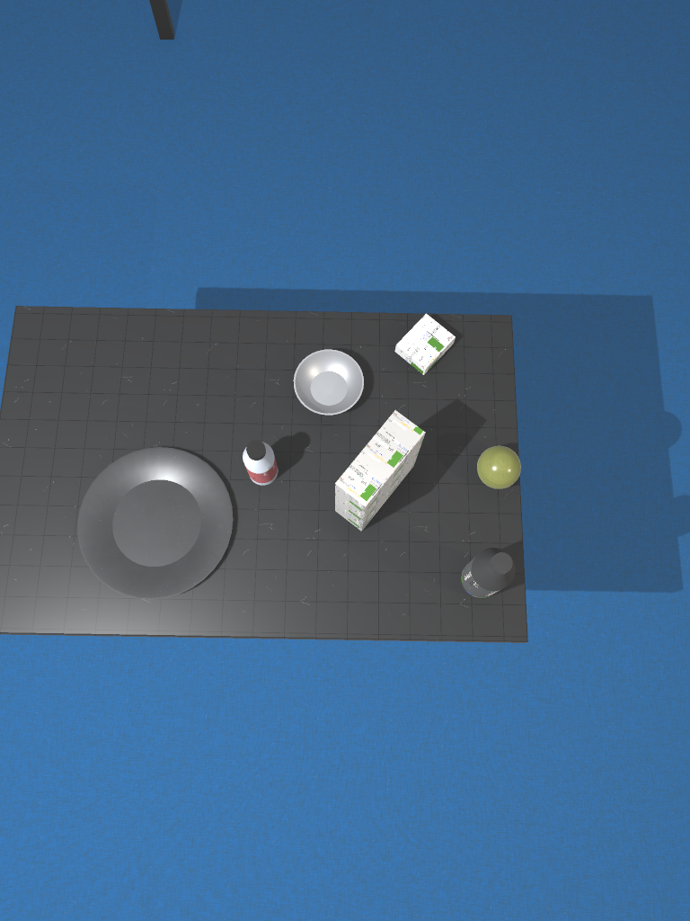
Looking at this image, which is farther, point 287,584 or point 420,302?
point 420,302

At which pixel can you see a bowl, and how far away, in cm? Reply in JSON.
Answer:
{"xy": [328, 382], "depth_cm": 139.1}

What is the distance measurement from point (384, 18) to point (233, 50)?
557 millimetres

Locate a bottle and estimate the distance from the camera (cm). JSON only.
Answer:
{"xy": [260, 462], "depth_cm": 123.9}

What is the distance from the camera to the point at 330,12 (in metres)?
2.798

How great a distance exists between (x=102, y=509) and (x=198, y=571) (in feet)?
0.649

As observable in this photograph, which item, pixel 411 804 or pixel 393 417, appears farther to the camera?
pixel 411 804

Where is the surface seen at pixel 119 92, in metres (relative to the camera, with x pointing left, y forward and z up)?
(0.782, 2.692, 1.278)

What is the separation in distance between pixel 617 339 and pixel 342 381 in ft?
4.557

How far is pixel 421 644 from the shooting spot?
7.162 ft

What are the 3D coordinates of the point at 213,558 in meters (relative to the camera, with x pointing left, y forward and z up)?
(0.219, 1.291, -0.162)

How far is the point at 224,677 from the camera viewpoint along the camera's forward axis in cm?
215.2

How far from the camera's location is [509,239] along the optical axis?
254.6 centimetres

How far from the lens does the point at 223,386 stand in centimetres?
139.1

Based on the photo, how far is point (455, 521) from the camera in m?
1.327

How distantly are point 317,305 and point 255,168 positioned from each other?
0.550 metres

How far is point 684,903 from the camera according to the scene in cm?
200.8

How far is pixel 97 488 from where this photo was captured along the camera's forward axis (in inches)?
52.04

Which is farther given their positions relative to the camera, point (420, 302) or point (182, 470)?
point (420, 302)
